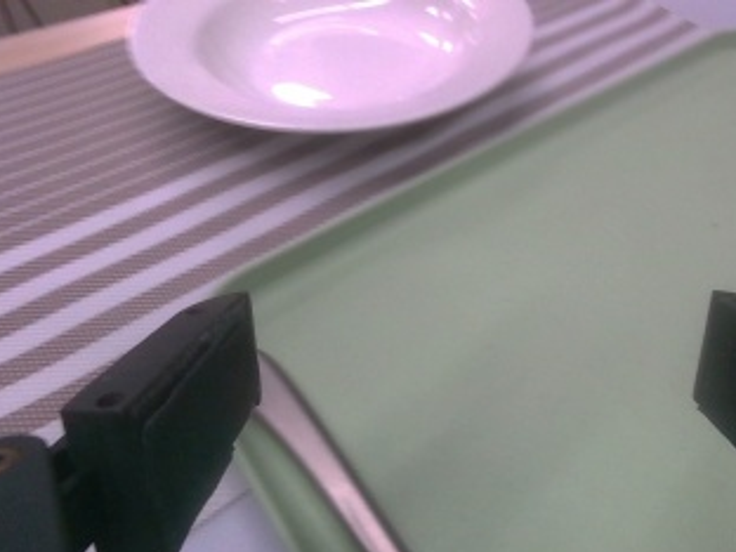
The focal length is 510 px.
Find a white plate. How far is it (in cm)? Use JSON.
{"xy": [298, 64], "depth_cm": 29.7}
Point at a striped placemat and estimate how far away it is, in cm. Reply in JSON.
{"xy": [107, 199], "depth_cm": 23.3}
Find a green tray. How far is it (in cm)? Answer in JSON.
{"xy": [482, 319], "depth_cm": 19.4}
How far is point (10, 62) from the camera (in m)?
0.33
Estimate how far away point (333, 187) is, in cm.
24.1
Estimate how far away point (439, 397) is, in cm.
17.4
